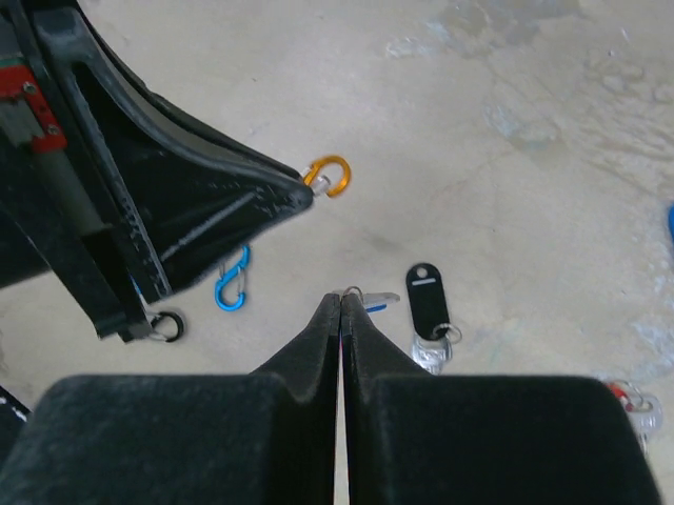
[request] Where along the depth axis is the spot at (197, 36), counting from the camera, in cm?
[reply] It's roughly 29.9 cm from the lens.
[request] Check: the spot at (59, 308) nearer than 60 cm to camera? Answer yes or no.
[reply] Yes.
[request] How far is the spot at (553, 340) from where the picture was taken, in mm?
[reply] The spot at (553, 340) sits about 245 mm away.
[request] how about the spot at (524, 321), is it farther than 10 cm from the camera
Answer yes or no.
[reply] Yes.
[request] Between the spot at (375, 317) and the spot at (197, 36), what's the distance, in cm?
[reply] The distance is about 24.0 cm.
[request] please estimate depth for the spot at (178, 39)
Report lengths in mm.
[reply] Looks like 303 mm.
